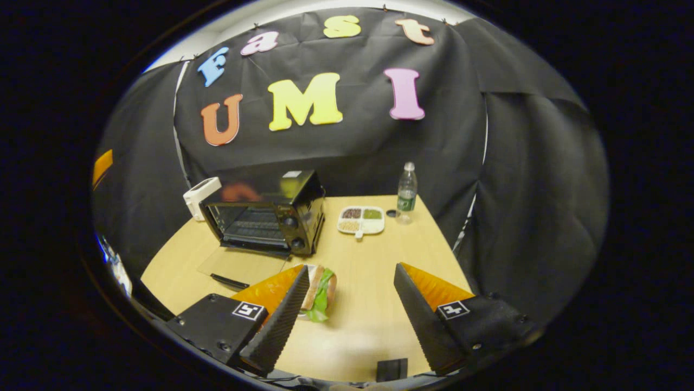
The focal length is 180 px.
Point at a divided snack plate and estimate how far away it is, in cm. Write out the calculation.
Position in the image: (362, 219)
Opposite edges: (338, 222), (384, 222)
Apparent span = 384 - 338 = 46 px
Physical span ~ 15.3 cm
Distance = focal length * physical span / apparent span = 180 * 15.3 / 46 = 59.9 cm
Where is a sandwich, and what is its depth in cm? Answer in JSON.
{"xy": [319, 297], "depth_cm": 22.5}
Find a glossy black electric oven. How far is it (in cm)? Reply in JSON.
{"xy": [268, 223], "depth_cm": 55.5}
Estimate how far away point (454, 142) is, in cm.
68.3
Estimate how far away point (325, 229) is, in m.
0.56
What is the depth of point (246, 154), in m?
0.74
